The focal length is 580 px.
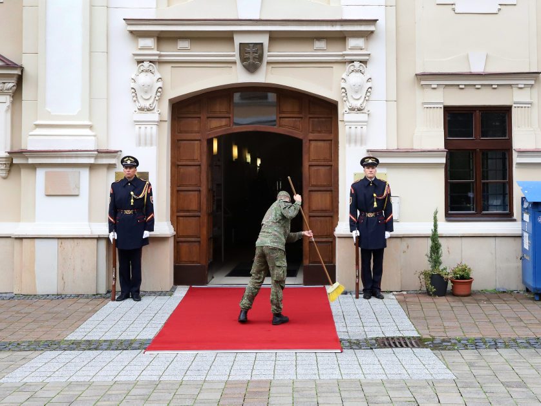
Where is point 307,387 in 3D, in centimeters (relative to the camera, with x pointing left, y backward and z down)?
(-34, -522, 166)

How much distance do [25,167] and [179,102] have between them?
272cm

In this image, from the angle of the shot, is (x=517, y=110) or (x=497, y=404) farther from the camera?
(x=517, y=110)

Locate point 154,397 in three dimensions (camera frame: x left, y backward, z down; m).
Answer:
(1.00, -5.03, 1.68)

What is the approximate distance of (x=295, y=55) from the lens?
9.58 m

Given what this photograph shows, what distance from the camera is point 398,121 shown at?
31.4 ft

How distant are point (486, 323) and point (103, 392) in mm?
4814

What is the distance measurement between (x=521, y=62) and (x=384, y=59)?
2291 mm

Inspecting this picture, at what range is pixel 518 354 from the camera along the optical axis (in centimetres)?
618

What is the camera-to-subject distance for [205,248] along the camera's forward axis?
1001 cm

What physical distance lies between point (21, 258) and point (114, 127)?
2.60 metres

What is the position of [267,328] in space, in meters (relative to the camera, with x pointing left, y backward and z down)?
(0.04, -7.30, 1.57)

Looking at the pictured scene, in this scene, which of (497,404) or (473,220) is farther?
(473,220)

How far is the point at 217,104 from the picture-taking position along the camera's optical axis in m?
10.0

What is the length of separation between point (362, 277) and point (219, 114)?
368 cm

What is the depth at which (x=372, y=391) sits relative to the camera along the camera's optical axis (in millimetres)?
5113

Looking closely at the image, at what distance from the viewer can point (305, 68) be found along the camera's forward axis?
31.7ft

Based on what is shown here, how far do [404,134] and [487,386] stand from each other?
518 centimetres

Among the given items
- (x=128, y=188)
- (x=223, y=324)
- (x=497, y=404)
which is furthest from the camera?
(x=128, y=188)

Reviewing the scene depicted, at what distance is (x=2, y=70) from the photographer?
31.0ft

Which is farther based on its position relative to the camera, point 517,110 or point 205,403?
point 517,110

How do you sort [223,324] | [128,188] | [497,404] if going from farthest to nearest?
[128,188] > [223,324] > [497,404]

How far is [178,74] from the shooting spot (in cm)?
968
